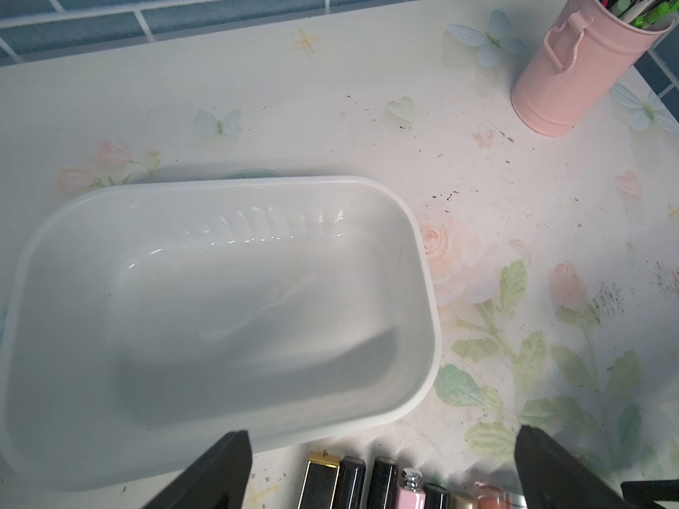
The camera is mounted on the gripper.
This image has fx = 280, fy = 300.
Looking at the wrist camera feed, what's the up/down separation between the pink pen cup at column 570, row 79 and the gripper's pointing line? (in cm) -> up: 12.1cm
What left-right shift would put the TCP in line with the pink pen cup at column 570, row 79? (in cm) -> right: 19.5cm
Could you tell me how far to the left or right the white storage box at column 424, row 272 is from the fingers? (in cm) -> right: 3.0cm
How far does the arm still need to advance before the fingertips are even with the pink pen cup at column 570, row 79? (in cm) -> ~28.6cm
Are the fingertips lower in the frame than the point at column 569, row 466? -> no
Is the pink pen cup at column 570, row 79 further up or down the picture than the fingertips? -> up
